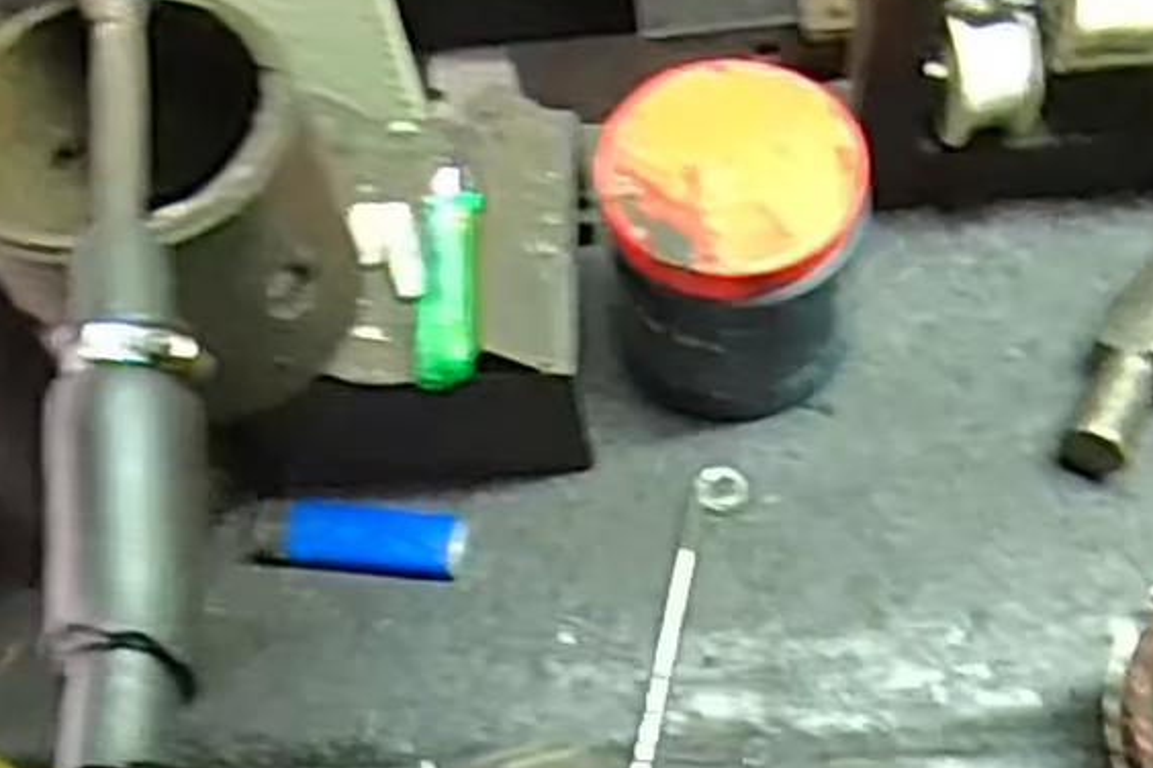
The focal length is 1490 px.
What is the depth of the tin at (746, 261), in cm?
56.0
